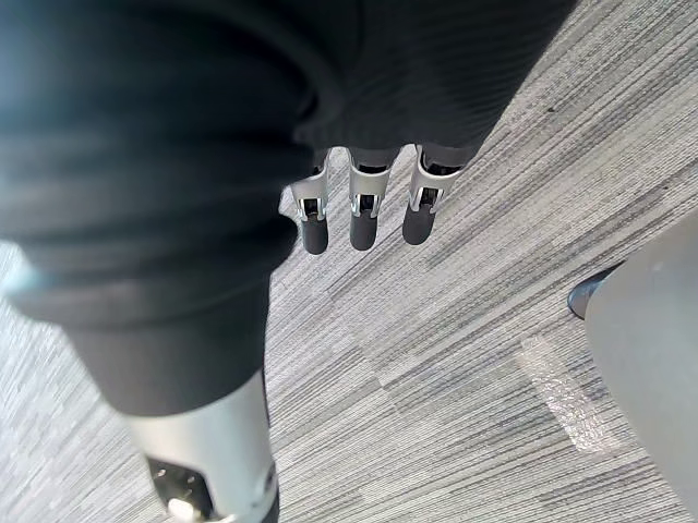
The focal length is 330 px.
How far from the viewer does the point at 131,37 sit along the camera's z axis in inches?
1.63

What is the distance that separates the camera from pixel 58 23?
39mm

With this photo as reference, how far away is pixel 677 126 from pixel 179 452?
67.8 centimetres

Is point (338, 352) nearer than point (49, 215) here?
No

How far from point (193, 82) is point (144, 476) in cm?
149.9

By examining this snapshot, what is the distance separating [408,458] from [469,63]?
0.73 metres

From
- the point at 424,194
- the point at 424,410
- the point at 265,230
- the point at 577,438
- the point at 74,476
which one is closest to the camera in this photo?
the point at 265,230

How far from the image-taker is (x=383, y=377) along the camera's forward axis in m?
0.69

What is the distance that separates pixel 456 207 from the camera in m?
0.60

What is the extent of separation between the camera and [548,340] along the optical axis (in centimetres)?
53.2

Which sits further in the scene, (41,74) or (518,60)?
(518,60)

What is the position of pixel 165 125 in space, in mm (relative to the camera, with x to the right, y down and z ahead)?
(-24, -21, 45)

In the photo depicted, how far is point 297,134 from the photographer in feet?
0.20

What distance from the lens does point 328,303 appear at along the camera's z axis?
75.3cm

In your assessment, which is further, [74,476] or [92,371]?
[74,476]

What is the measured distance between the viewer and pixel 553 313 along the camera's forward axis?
526mm

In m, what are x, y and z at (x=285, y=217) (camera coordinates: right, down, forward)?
(-0.011, -0.012, 0.066)

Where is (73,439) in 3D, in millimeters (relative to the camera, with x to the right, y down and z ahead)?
(-1177, 722, 1453)

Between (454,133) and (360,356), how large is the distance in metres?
0.66

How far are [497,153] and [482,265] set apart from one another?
0.630 feet

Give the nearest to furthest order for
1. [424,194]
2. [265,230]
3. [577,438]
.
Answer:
[265,230]
[424,194]
[577,438]

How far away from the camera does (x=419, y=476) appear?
2.145ft

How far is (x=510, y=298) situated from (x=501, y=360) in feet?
0.36
